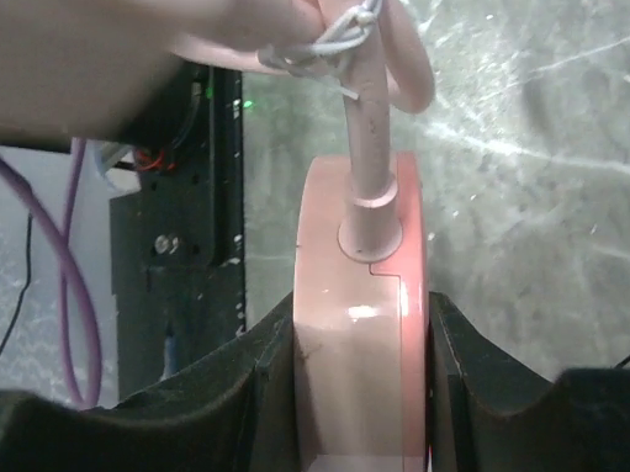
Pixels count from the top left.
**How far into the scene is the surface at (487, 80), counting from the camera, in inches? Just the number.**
8.4

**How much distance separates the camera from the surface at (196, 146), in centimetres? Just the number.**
31.8

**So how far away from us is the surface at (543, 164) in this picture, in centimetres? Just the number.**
19.7

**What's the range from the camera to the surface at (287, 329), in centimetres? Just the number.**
11.5

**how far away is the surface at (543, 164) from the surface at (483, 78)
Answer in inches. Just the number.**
1.8

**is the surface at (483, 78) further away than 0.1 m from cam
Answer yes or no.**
Yes.

